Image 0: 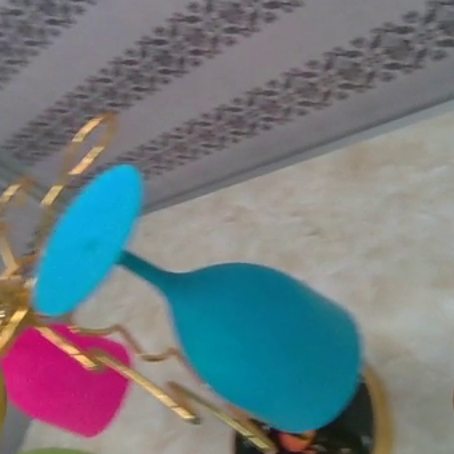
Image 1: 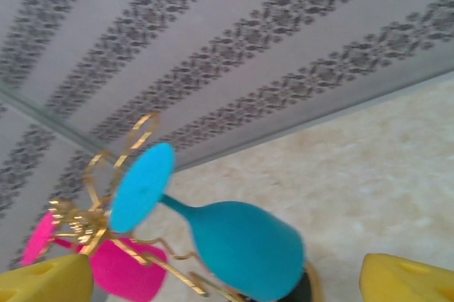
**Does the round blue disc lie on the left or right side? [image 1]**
left

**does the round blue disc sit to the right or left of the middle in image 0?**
left

